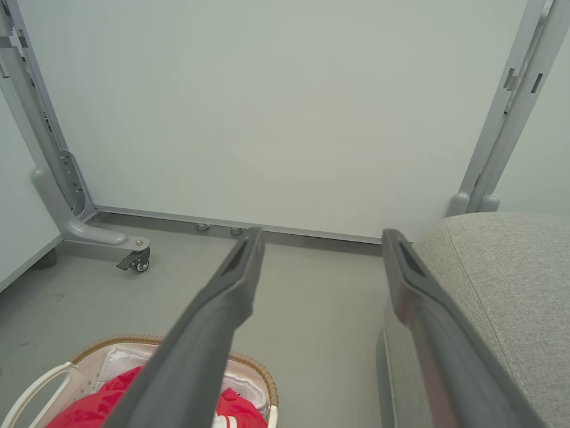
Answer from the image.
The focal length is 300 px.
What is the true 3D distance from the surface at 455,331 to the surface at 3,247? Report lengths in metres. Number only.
0.808
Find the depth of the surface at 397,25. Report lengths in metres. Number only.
0.499
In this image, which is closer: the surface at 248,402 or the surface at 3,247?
surface at 248,402
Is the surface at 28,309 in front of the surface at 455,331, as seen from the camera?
Nope
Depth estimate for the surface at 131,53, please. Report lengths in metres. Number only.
0.610
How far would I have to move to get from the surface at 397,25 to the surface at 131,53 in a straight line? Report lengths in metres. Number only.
0.519
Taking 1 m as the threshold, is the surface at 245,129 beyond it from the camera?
Nope
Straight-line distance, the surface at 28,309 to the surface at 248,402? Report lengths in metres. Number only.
0.577
